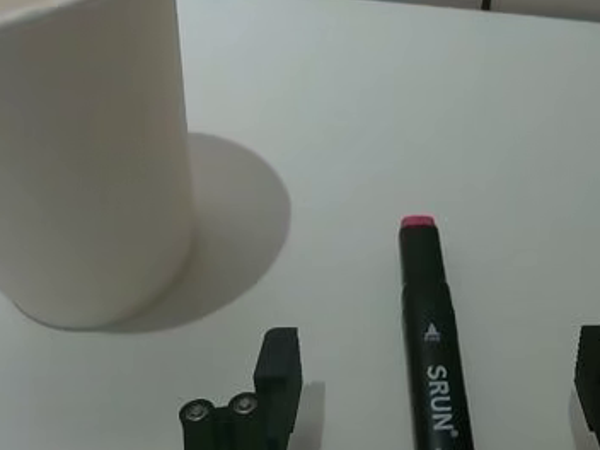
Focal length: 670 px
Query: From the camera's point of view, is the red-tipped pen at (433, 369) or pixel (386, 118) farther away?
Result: pixel (386, 118)
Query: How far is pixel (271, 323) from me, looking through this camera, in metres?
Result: 0.219 metres
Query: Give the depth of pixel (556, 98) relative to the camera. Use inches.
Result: 11.3 inches
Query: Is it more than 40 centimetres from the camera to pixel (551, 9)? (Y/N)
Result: N
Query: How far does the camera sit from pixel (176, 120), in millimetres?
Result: 192 millimetres
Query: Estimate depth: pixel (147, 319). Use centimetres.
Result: 22.2 centimetres
